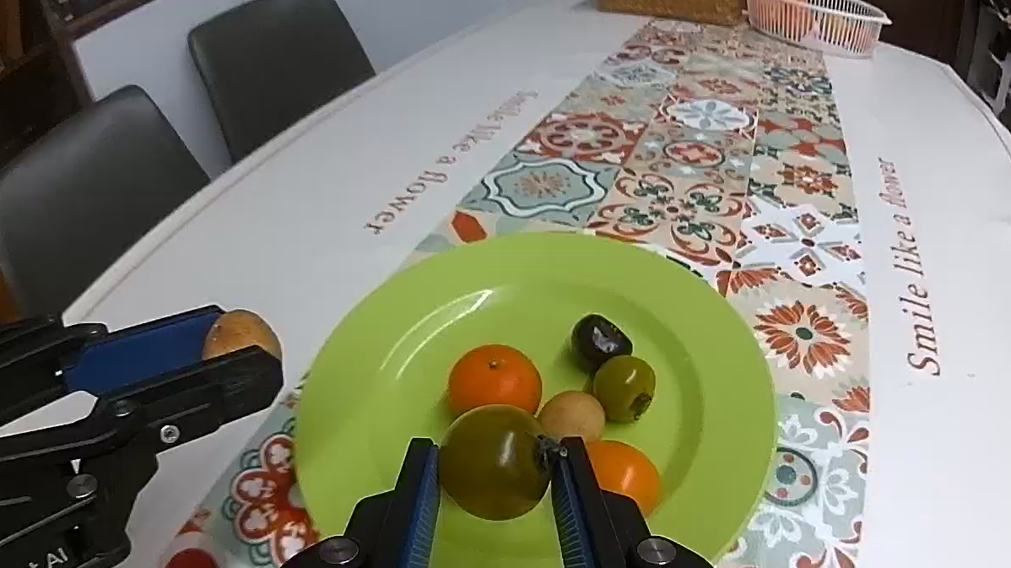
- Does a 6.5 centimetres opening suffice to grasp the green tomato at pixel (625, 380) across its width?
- yes
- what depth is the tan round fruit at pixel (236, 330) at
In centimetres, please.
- I'd say 15 centimetres.
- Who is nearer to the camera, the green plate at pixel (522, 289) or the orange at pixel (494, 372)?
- The orange, it seems.
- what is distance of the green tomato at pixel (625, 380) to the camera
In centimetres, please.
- 21 centimetres or so.
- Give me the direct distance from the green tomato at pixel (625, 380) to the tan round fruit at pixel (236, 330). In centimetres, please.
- My estimate is 15 centimetres.
